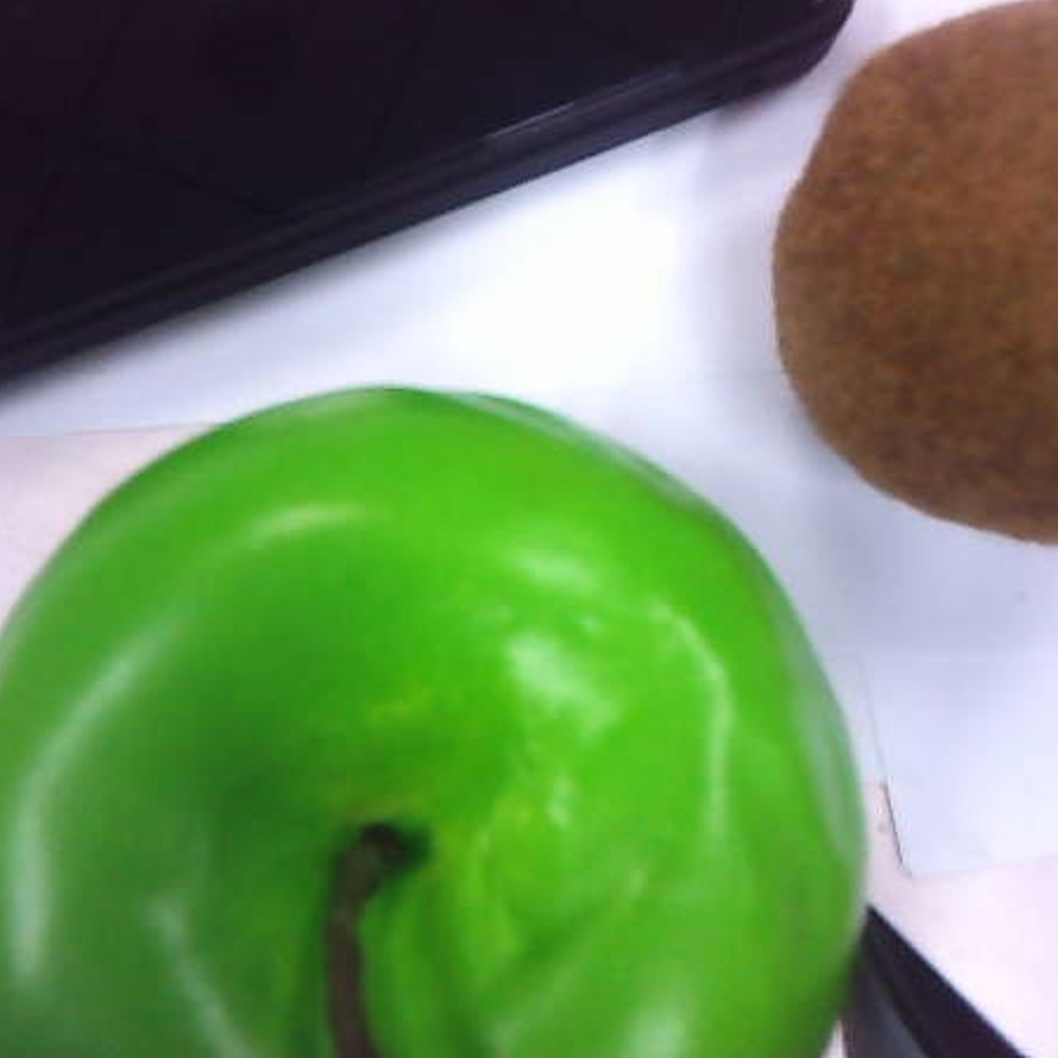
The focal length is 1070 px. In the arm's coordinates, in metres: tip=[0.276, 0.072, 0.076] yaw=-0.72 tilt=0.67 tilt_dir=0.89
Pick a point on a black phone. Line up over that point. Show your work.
Black phone: pixel (34, 140)
Going straight down, the gripper lands at: (410, 906)
Offset right in the image ≈ -0.056 m
Offset up in the image ≈ 0.087 m
Image right, in the arm's axes = (cos(yaw), sin(yaw)) = (cos(-0.72), sin(-0.72)) = (0.752, -0.659)
Image up, in the arm's axes = (-sin(yaw), cos(yaw)) = (0.659, 0.752)
Move = offset right × image right + offset up × image up = -0.056 × (0.752, -0.659) + 0.087 × (0.659, 0.752) = (0.015, 0.102) m
Goal = tip + move = (0.276, 0.072) + (0.015, 0.102) = (0.291, 0.174) m
Length of the move = √(0.015² + 0.102²) = 0.103 m
Lined up already (within 0.02 m)? 0.103 ≥ 0.02, so no
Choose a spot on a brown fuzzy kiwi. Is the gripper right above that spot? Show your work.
Brown fuzzy kiwi: pixel (1012, 246)
Going straight down, the gripper lands at: (410, 906)
Offset right in the image ≈ 0.053 m
Offset up in the image ≈ 0.060 m
Image right, in the arm's axes = (cos(yaw), sin(yaw)) = (cos(-0.72), sin(-0.72)) = (0.752, -0.659)
Image up, in the arm's axes = (-sin(yaw), cos(yaw)) = (0.659, 0.752)
Move = offset right × image right + offset up × image up = 0.053 × (0.752, -0.659) + 0.060 × (0.659, 0.752) = (0.079, 0.010) m
Goal = tip + move = (0.276, 0.072) + (0.079, 0.010) = (0.355, 0.082) m
Length of the move = √(0.079² + 0.010²) = 0.080 m
Lined up (within 0.02 m)? 0.080 ≥ 0.02, so no
